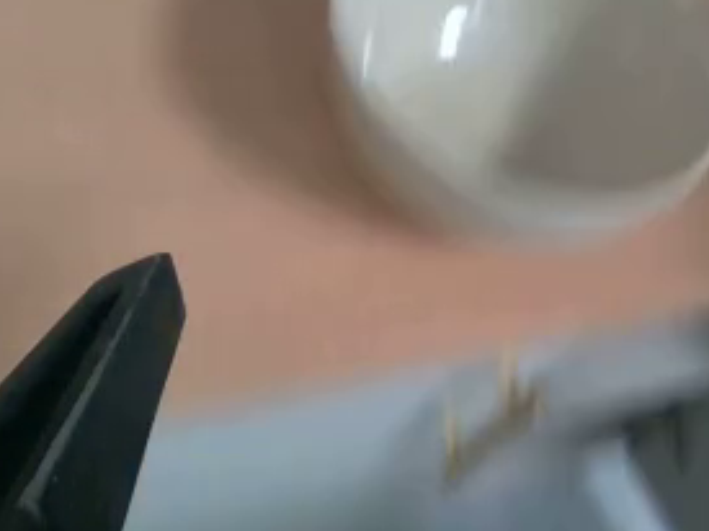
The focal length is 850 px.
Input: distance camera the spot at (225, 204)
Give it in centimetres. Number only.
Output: 29.9
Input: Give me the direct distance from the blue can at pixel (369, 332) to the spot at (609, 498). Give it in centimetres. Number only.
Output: blue can not found
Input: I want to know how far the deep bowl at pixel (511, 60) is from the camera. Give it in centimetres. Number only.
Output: 34.4
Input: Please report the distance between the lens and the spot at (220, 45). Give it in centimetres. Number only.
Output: 32.9
